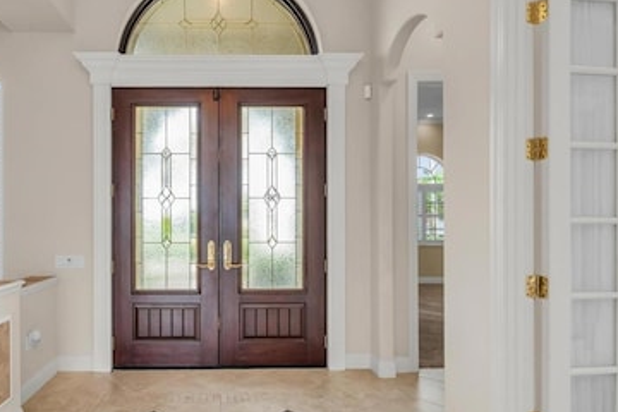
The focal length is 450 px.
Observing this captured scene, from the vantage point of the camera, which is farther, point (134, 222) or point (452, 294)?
point (134, 222)

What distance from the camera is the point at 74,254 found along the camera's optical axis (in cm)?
359

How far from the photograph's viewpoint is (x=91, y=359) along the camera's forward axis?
3559 mm

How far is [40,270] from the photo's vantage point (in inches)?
138

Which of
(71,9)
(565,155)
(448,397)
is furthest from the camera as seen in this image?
(71,9)

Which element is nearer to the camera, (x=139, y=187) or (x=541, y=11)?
(x=541, y=11)

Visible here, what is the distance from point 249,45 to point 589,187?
2798 mm

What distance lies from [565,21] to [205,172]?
8.50ft

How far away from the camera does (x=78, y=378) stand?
11.1 feet

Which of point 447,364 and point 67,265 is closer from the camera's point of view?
point 447,364

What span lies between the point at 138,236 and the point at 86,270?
0.54 metres

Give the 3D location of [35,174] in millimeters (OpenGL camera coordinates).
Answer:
(-2412, 285, -3552)

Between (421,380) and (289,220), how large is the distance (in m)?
1.72

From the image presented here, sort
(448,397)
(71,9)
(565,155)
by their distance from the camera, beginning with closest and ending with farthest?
(565,155) < (448,397) < (71,9)

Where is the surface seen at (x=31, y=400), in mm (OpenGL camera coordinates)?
(-2041, -1440, -2914)

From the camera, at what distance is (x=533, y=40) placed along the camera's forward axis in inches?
94.4

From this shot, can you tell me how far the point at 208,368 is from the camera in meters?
3.78

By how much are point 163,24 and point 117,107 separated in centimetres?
86

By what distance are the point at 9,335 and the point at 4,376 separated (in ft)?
0.78

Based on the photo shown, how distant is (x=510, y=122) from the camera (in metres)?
2.38

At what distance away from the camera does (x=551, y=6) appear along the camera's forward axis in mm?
2279

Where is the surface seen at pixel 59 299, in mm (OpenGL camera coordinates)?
(-2188, -819, -3537)

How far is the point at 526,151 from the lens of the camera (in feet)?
7.81
